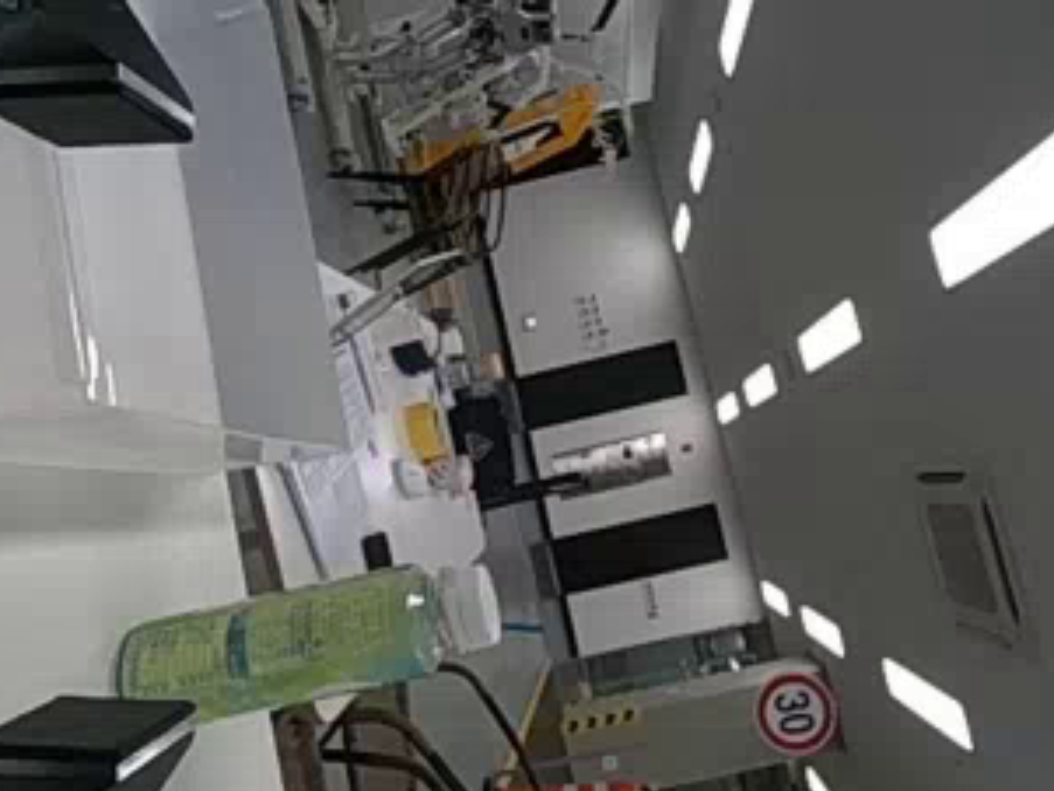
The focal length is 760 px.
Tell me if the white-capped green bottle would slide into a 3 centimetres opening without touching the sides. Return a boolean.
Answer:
False
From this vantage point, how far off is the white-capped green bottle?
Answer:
Approx. 34.8 centimetres.
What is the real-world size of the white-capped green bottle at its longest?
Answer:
Approx. 17.8 centimetres.
